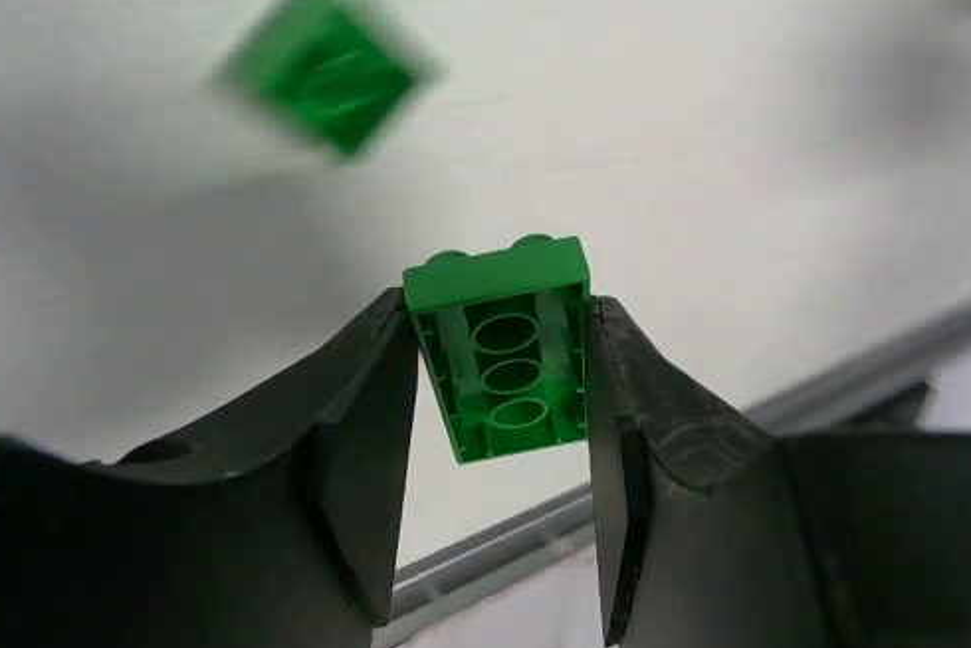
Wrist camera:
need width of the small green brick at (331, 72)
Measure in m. 0.036 m
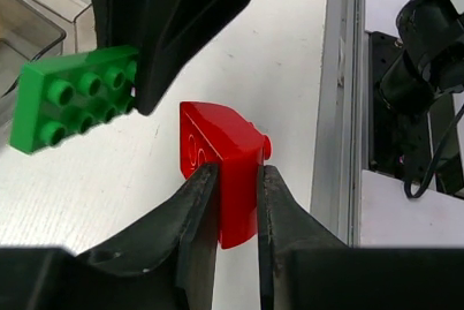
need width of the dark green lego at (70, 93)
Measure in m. 0.030 m
